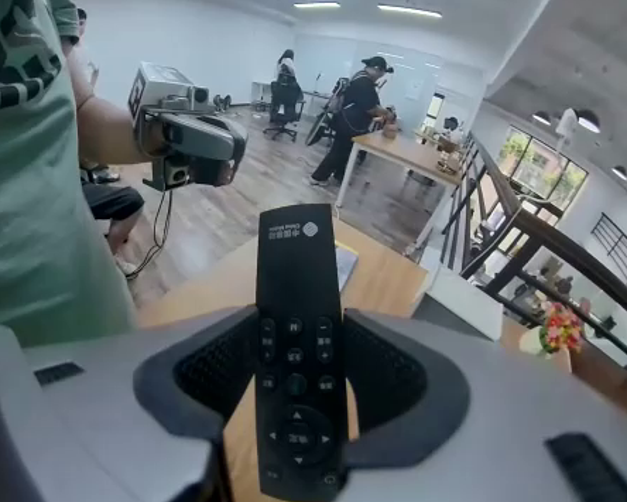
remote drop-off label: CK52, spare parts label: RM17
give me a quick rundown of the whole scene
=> A gripper is holding a black remote upright over a wooden table in a bright, open office. Someone in a light green shirt stands close by on the left, and a person in black with a cap is at another table further back. A railing runs along the right side, overlooking a lower area with large windows.
which is nearer, pixel 127,275 or pixel 372,299
Use a full sentence.
=> Between pixel 127,275 and pixel 372,299, the one more in the foreground is pixel 372,299.
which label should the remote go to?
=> The remote should go to CK52.
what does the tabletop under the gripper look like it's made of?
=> Wood or wood laminate
What's the extra depth of pixel 208,75 beyond pixel 367,277? No need to be exact. Use a full sentence.
=> In this image, pixel 208,75 is behind pixel 367,277 by roughly 3050 millimetres.
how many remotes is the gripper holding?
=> The gripper is holding one remote.
Tell which is farther away: the remote control seen at 295,338 or pixel 256,53. Use a full sentence.
=> As for the remote control seen at 295,338 and pixel 256,53, the farther away is pixel 256,53.
Farther one, pixel 171,75 or pixel 269,40? Use a full sentence.
=> Depth comparison of pixel 171,75 and pixel 269,40: the farther is pixel 269,40.
